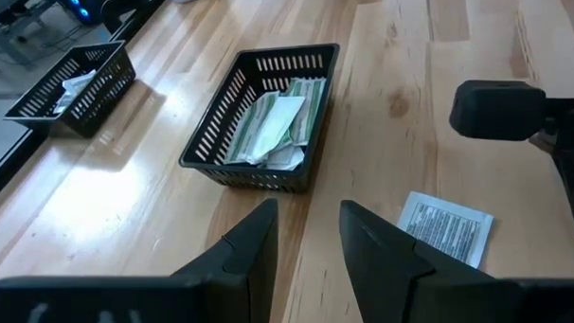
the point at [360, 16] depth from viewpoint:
40.9 cm
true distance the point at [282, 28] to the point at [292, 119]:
22.0 cm
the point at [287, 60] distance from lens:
32.2 cm
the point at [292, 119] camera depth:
28.4 cm
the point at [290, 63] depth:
32.3 cm
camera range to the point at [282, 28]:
44.2 cm
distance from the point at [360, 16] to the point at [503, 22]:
16.3 cm
